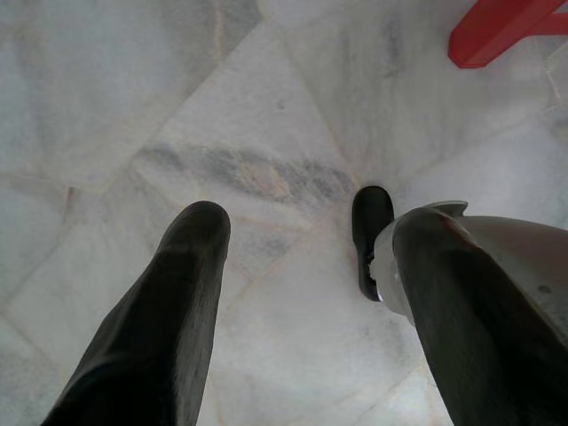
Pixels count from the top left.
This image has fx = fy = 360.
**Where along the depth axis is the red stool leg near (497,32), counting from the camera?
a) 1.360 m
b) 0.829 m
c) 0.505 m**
c

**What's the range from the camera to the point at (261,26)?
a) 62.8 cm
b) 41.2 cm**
a

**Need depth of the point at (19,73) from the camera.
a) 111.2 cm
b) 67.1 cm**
b

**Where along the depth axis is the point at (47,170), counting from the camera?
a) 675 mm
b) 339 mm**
a

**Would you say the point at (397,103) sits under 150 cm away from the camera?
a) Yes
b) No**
a

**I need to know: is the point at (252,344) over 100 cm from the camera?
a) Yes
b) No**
b

